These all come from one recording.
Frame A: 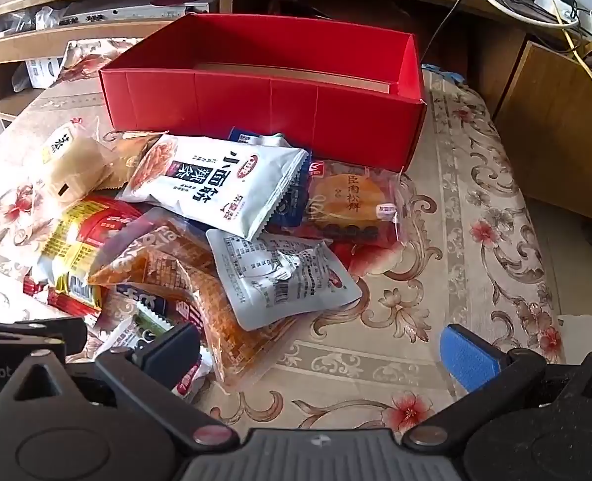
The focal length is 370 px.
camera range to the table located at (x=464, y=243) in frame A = 25.9 centimetres.
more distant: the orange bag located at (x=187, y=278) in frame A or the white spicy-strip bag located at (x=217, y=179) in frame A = The white spicy-strip bag.
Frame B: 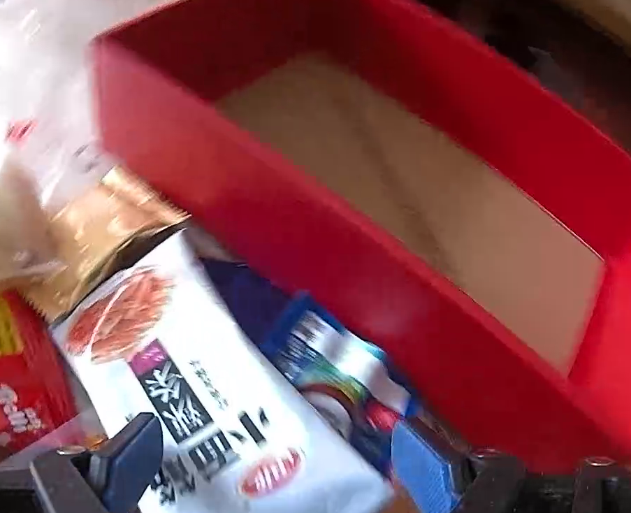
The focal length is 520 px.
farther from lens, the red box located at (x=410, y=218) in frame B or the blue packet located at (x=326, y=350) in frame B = The red box.
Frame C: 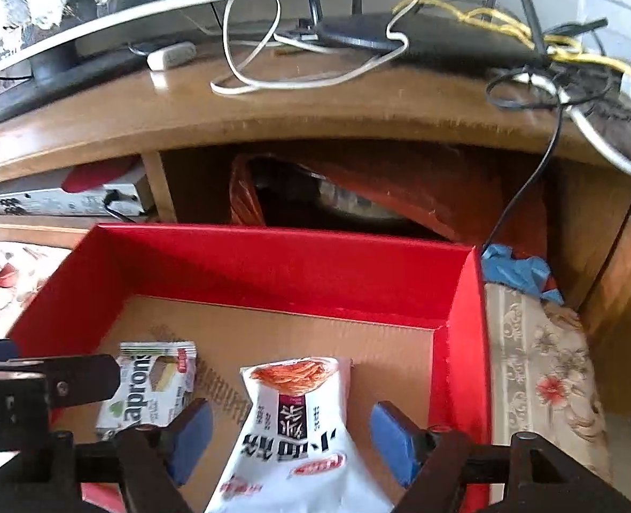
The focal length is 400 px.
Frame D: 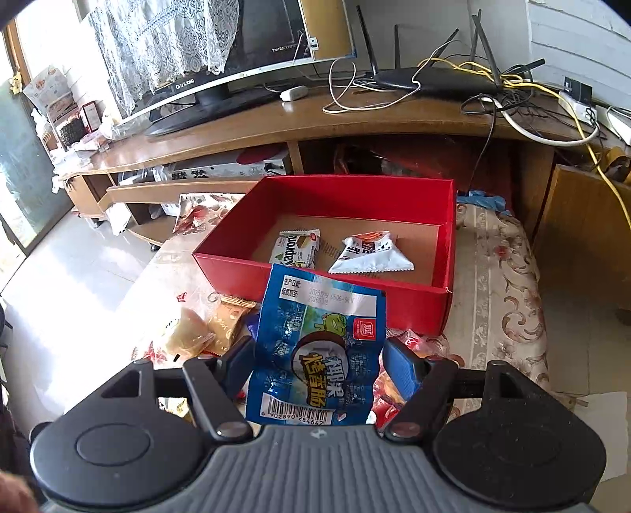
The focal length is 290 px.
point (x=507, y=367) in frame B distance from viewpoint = 17.4 centimetres.
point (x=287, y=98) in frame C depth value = 27.2 centimetres.
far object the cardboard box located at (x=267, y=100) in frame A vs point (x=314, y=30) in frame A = Point (x=314, y=30) in frame A.
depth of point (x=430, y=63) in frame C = 32.4 centimetres.
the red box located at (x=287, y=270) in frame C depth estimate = 26.8 centimetres.
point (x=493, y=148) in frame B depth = 31.6 centimetres.
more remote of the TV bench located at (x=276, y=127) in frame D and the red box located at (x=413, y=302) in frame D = The TV bench.
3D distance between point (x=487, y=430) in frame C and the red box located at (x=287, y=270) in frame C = 16.7 centimetres.
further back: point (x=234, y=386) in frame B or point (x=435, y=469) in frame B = Point (x=234, y=386) in frame B.
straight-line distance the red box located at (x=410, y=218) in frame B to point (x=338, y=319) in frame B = 9.3 centimetres.
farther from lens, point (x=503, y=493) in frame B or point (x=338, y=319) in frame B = Point (x=338, y=319) in frame B.
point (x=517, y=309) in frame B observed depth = 27.2 centimetres.
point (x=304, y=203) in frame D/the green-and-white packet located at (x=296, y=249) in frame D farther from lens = Point (x=304, y=203) in frame D.
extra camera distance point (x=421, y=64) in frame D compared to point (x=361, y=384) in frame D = 33.5 centimetres.
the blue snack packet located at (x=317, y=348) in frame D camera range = 13.3 centimetres.
